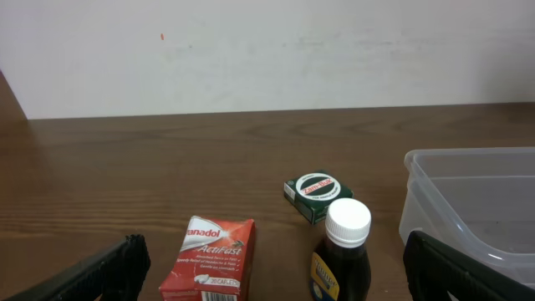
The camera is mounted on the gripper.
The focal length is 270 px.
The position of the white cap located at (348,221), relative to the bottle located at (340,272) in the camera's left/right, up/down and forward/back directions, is 0.1 centimeters to the right, 4.2 centimeters up and 1.6 centimeters back.
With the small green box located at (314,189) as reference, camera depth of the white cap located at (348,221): closer.
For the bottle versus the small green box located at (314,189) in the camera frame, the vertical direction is down.
